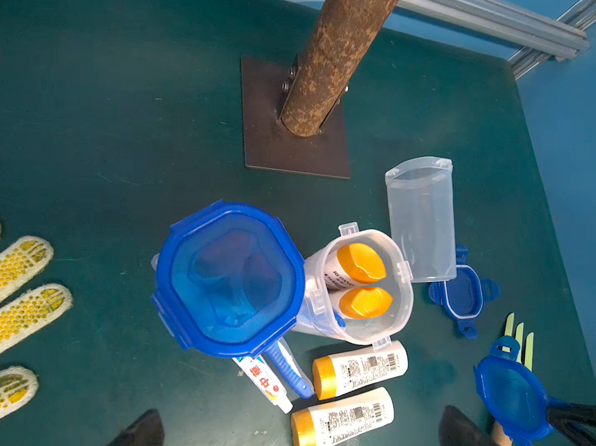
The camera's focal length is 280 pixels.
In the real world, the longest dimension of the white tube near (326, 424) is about 11.9 cm.
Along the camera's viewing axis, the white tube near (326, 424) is 28.7 cm out.
